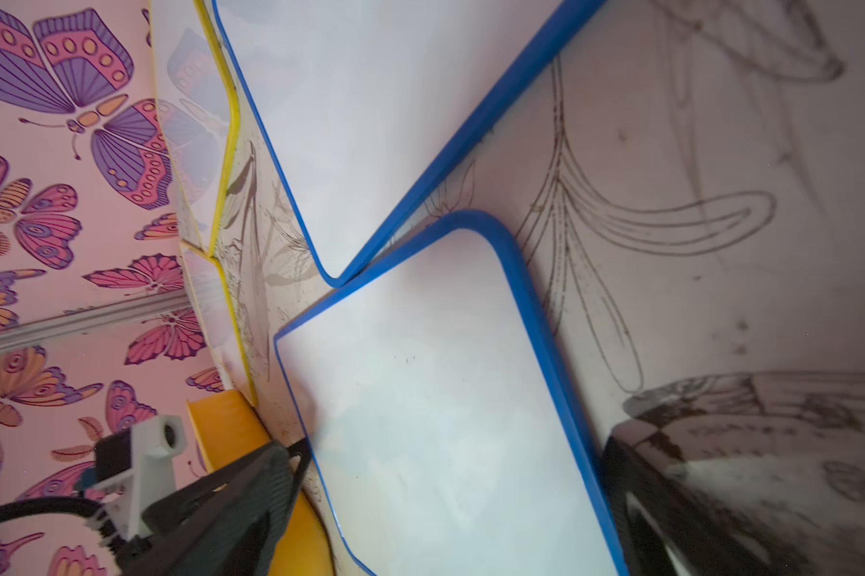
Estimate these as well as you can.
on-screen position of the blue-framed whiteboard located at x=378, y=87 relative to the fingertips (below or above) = Above.
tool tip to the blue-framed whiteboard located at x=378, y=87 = 13.0 centimeters.
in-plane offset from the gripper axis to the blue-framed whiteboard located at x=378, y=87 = Left 2.8 centimeters, up 9.5 centimeters.
